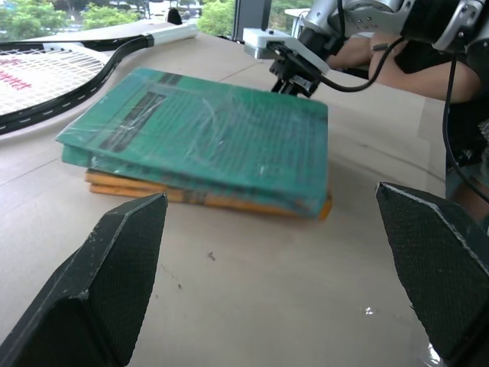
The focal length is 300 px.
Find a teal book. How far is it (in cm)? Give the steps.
Position in the image: (176, 130)
Edge pixels: (88, 109), (326, 162)
Size in pixels = sqrt((326 - 88)^2 + (162 - 109)^2) = 244 px
Actual size ≈ 23.9 cm
Depth = focal length * actual size / size in pixels = 300 * 23.9 / 244 = 29.4 cm
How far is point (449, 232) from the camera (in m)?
0.07
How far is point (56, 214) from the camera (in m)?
0.25
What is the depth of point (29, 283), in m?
0.20
